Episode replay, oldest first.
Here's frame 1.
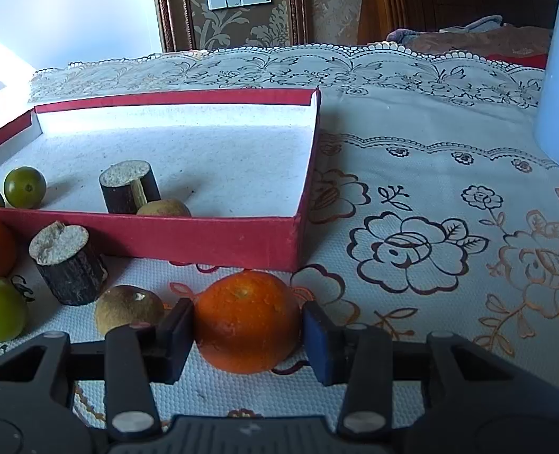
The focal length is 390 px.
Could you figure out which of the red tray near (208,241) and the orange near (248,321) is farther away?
red tray
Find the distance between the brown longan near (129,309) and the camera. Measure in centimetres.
15.6
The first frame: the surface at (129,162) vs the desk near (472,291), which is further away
surface at (129,162)
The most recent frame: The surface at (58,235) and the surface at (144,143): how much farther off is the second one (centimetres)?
14.7
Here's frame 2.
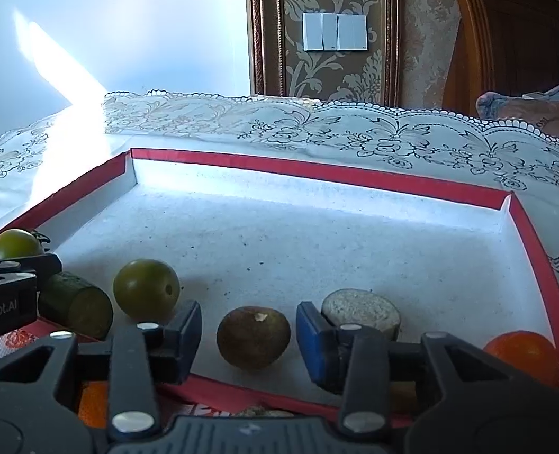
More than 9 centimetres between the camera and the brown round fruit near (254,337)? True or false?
True
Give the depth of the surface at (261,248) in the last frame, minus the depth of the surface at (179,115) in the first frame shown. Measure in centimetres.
-9.5
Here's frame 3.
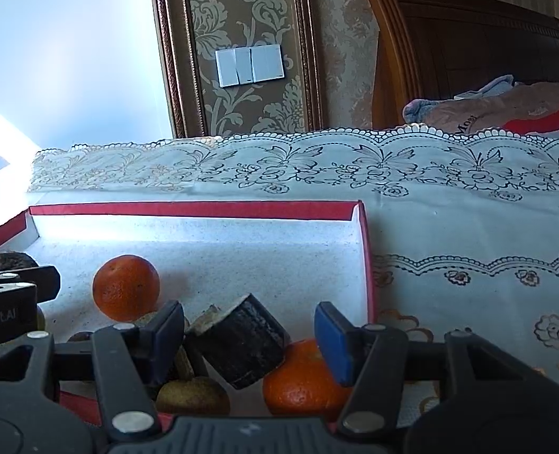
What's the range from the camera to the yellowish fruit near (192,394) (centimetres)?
14.2
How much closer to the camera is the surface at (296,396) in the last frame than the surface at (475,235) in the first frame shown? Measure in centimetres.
6.8
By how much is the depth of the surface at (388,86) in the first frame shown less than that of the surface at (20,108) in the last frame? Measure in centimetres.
30.9
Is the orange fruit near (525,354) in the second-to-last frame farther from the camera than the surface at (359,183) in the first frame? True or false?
False
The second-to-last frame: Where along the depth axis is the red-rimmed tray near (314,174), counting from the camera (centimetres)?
28.8
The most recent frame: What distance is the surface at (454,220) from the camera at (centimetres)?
31.2
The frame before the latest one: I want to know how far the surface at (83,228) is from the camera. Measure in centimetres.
27.3
